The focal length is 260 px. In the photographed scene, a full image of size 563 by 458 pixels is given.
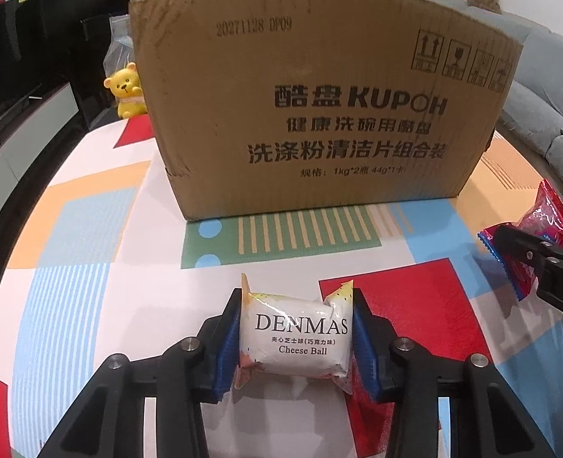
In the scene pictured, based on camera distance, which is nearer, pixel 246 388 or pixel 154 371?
pixel 154 371

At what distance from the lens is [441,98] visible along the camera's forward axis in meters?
0.119

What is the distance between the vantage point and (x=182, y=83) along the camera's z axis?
4.11 inches

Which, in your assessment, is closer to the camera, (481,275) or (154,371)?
(154,371)

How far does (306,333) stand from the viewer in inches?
3.46

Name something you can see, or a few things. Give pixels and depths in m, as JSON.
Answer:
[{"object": "white Cheese Ball packet", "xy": [295, 339], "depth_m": 0.087}, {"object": "open brown KUPOH carton", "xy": [320, 109], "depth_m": 0.125}, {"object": "patterned tabletop", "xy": [86, 262], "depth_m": 0.163}]

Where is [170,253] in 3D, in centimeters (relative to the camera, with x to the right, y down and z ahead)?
(-7.7, 1.7, 16.9)

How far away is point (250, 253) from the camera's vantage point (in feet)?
0.550

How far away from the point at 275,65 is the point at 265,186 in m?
0.078

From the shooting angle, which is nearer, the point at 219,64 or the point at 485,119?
the point at 219,64

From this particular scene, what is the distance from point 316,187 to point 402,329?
4.09 inches

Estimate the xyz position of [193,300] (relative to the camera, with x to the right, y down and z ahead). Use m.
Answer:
(-0.052, 0.042, 0.146)

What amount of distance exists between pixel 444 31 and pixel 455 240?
14.7 centimetres

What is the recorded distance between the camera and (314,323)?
9.0 cm

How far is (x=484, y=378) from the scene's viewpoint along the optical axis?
48 millimetres

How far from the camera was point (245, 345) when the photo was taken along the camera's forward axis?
8.8cm

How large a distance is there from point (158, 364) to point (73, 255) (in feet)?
0.555

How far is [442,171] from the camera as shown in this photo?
168 mm
